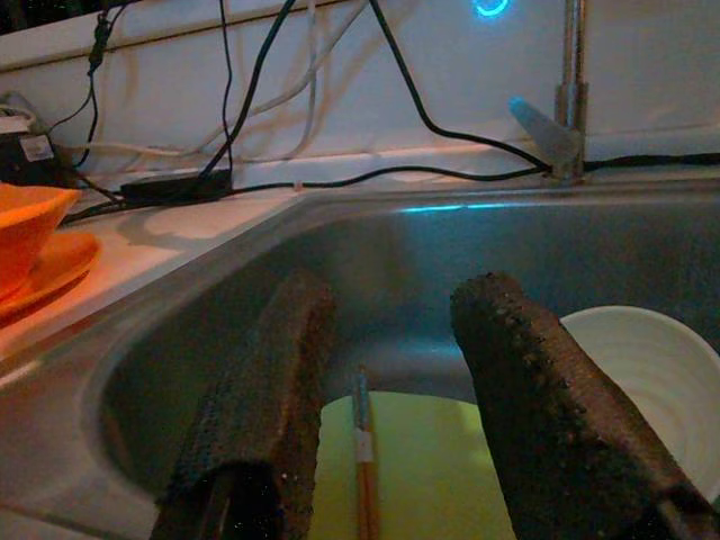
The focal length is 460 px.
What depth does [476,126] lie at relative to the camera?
1.615ft

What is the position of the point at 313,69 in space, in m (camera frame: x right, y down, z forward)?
(-0.052, -0.218, 0.502)

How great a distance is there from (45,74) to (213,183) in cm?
32.0

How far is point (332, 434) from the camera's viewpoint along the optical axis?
0.384 meters

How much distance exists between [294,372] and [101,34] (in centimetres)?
65.0

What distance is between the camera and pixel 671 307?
0.406 m

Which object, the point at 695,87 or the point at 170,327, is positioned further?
the point at 695,87

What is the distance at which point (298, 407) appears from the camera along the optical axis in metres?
0.065

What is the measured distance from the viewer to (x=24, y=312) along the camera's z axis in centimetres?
29.0

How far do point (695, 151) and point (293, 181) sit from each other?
1.432 feet

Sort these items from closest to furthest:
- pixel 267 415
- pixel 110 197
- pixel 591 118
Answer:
pixel 267 415 < pixel 591 118 < pixel 110 197

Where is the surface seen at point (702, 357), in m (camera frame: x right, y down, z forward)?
(0.214, 0.057, 0.283)

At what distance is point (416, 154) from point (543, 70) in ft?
0.508

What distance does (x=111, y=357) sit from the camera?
0.226 metres

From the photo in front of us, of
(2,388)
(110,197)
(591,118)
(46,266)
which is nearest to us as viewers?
(2,388)

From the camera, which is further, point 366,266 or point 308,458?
point 366,266

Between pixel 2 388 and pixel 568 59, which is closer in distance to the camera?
pixel 2 388

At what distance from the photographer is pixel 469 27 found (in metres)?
0.451

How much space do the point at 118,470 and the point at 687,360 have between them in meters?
0.331

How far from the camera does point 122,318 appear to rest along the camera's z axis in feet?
0.857

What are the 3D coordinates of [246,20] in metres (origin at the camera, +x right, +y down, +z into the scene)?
(-0.129, -0.280, 0.516)

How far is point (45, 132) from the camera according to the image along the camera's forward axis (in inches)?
25.97

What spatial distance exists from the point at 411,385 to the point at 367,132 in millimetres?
296
